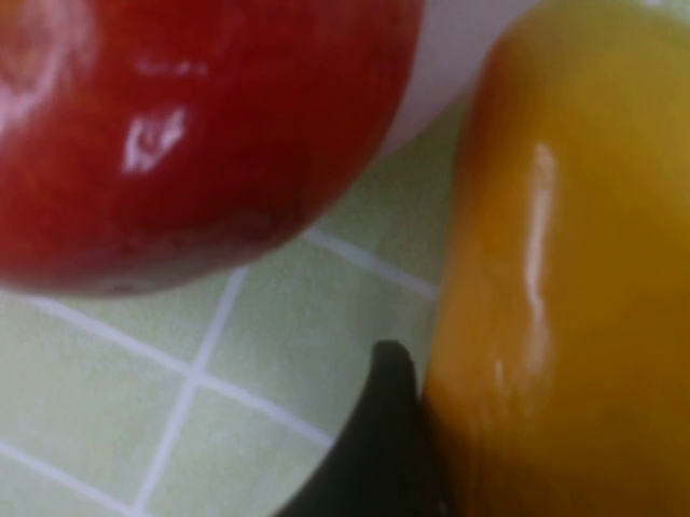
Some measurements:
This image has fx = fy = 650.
What depth would a depth sensor at the camera report for the point at x=44, y=460 in inches?
~6.1 inches
Please tell me whether the point at x=93, y=385 or the point at x=415, y=498 is farther from the camera.
The point at x=93, y=385
How far off is the point at x=44, y=460 from the point at x=76, y=334 in inches?
~1.3 inches
Estimate the true distance between the point at x=272, y=377 and the point at x=562, y=474. Measure in inches.
~2.9 inches
With the point at x=562, y=474 as zero, what's the depth of the point at x=76, y=334 in inches?
~2.5 inches
